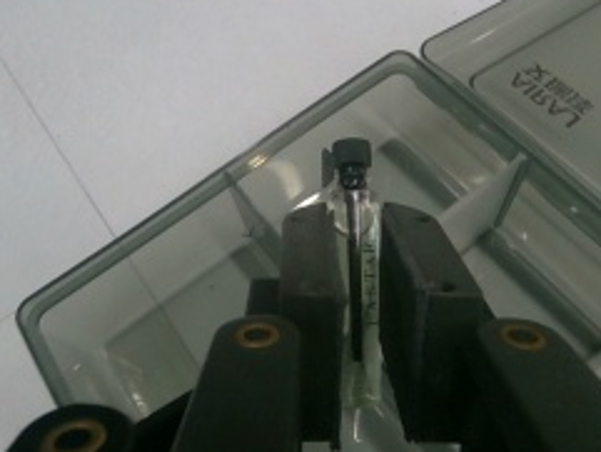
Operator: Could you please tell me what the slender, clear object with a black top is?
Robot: A small glass vial
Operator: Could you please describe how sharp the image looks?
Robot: Somewhat soft and grainy
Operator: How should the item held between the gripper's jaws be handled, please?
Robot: Gently and upright, without squeezing hard
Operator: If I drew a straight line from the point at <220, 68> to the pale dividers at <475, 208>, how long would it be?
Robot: Approximately 0.123 m
